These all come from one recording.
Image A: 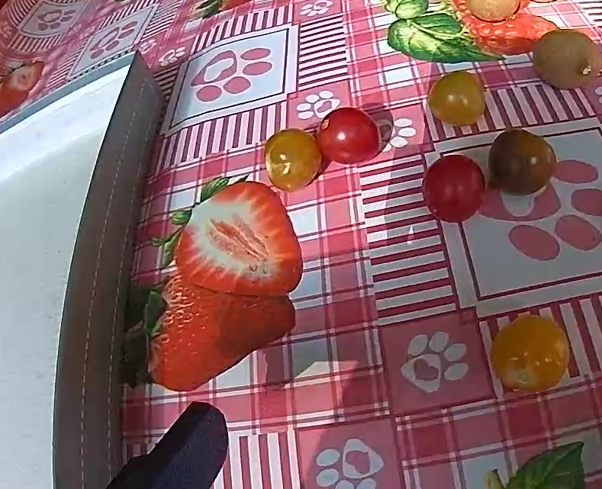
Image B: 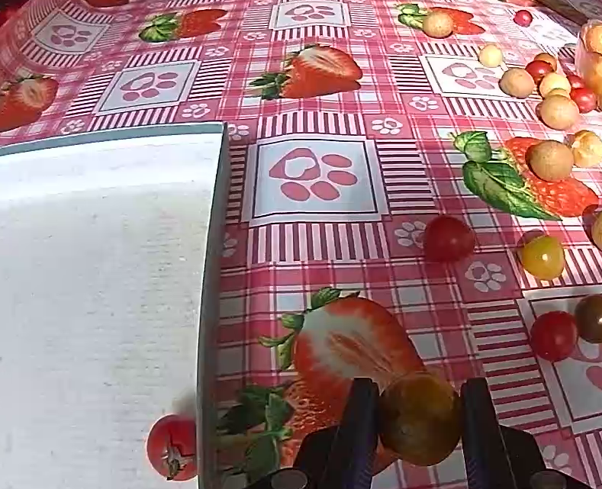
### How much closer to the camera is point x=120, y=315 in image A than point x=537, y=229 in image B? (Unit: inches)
2 in

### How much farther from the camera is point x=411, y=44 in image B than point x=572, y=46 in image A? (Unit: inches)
9 in

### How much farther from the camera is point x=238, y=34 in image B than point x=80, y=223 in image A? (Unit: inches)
9 in

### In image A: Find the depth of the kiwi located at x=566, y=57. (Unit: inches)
About 6 in

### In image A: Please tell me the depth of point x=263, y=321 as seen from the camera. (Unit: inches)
About 6 in

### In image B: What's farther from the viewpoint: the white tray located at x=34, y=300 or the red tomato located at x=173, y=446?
The white tray

